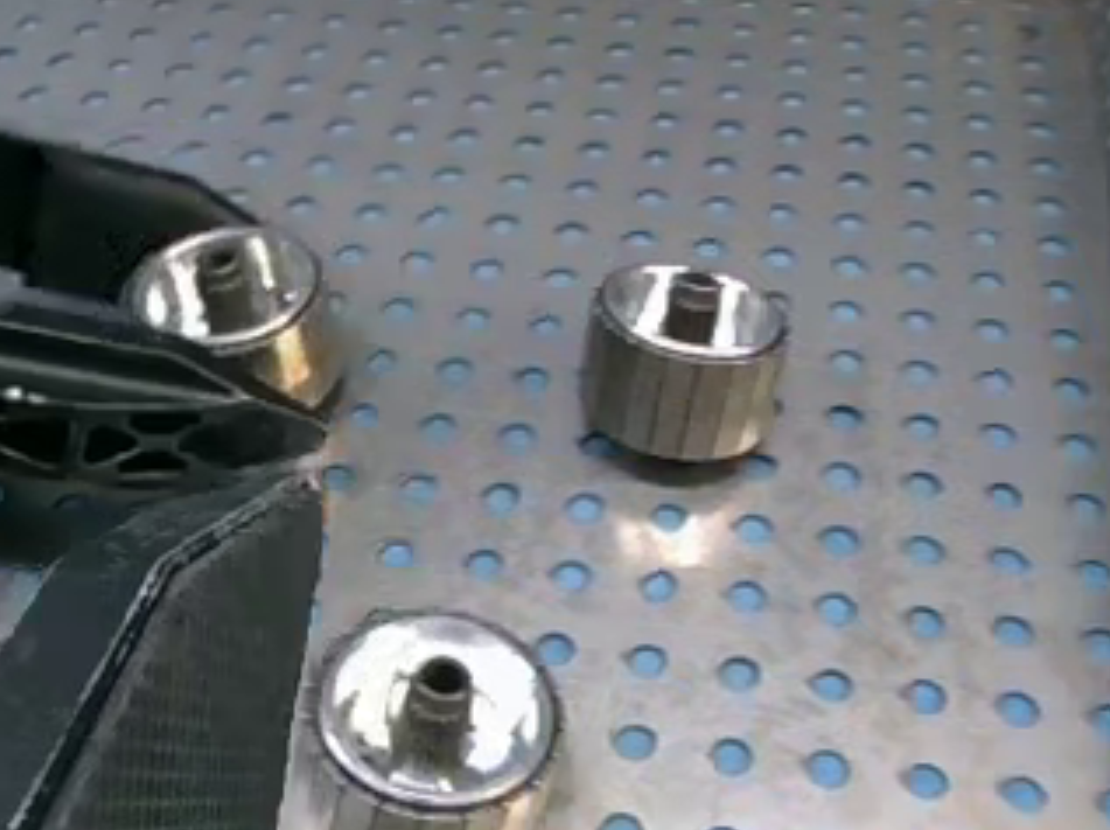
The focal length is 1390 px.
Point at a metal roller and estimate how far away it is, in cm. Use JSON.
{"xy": [684, 344], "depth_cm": 22.8}
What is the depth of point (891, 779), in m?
0.20
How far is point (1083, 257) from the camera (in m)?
0.28
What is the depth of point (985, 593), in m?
0.23
